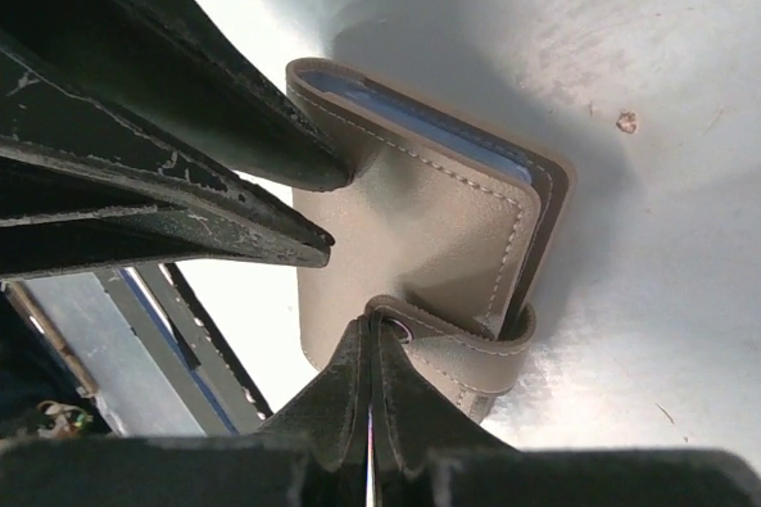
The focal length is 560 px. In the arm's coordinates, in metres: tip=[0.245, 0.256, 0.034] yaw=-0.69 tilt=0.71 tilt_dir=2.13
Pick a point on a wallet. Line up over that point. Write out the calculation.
Wallet: at (443, 216)
Going straight down, the gripper lands at: (429, 280)
Error right in the picture ≈ 0.014 m
Error up in the picture ≈ 0.039 m
Picture right, in the arm's axes = (cos(yaw), sin(yaw)) = (cos(-0.69), sin(-0.69)) = (0.771, -0.637)
Picture up, in the arm's axes = (-sin(yaw), cos(yaw)) = (0.637, 0.771)
Move = error right × picture right + error up × picture up = 0.014 × (0.771, -0.637) + 0.039 × (0.637, 0.771) = (0.036, 0.021) m
Target = tip + move = (0.245, 0.256) + (0.036, 0.021) = (0.281, 0.277) m
Distance to move = √(0.036² + 0.021²) = 0.042 m
Lined up before the move (within 0.02 m)? 0.042 ≥ 0.02, so no
